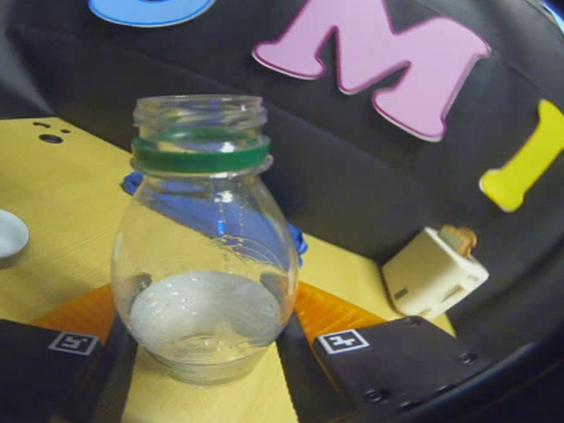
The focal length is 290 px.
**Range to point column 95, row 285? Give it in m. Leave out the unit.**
0.21

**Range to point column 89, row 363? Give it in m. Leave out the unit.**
0.06

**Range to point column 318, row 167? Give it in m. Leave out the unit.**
0.51

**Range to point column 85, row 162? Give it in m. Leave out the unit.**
0.39

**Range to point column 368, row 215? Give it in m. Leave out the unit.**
0.56

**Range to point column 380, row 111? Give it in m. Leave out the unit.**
0.44

